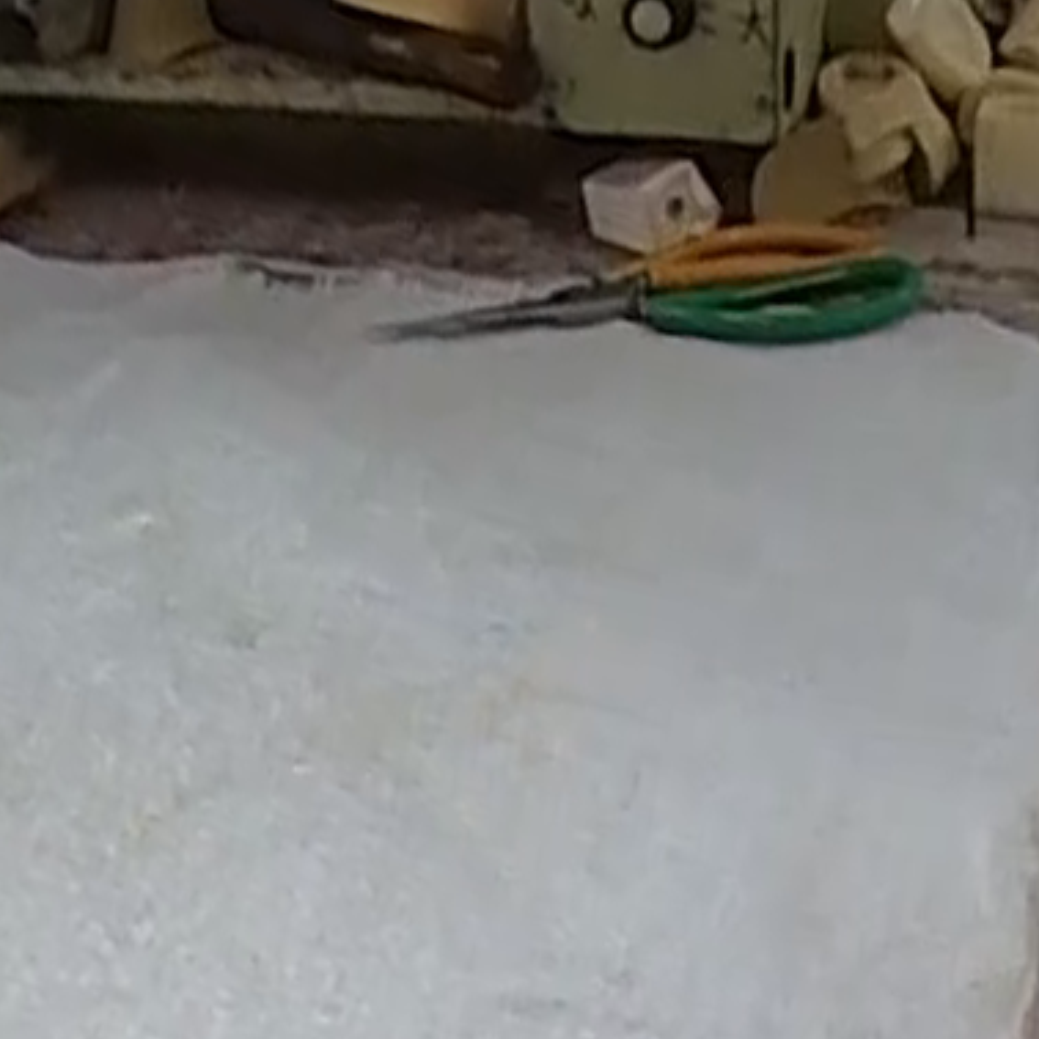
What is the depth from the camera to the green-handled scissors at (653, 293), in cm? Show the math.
Opposite edges: (401, 321), (904, 321)
Physical size across the line of sight ≈ 18.2 cm
Size in pixels = 904 − 401 = 503 px
Focal length ≈ 1990 px
Distance from the camera = focal length × physical size ÷ size in pixels = 1990 × 18.2 ÷ 503 = 72.0 cm
